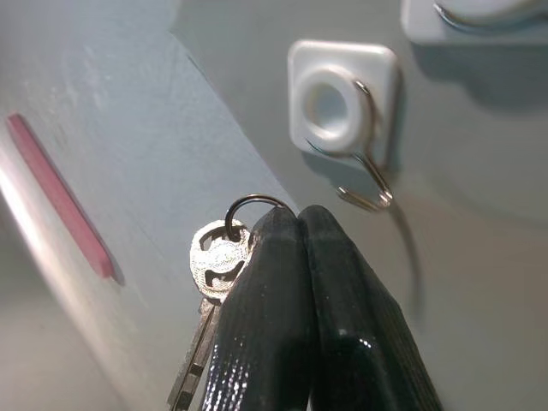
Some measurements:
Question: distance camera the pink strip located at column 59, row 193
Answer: 19.8 in

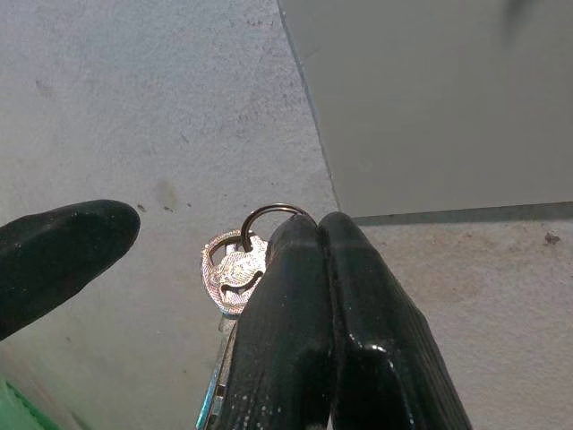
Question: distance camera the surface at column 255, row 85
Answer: 6.9 in

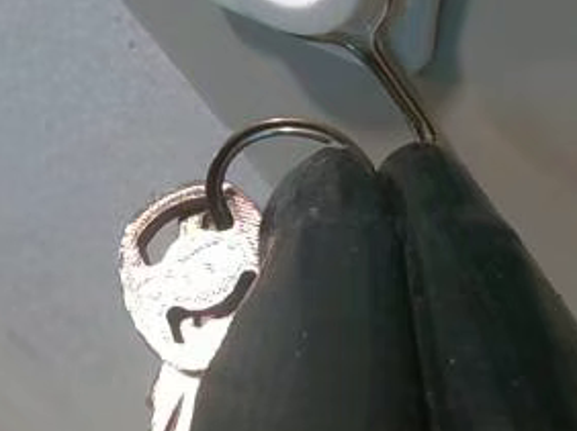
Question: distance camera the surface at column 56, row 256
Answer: 10.6 in

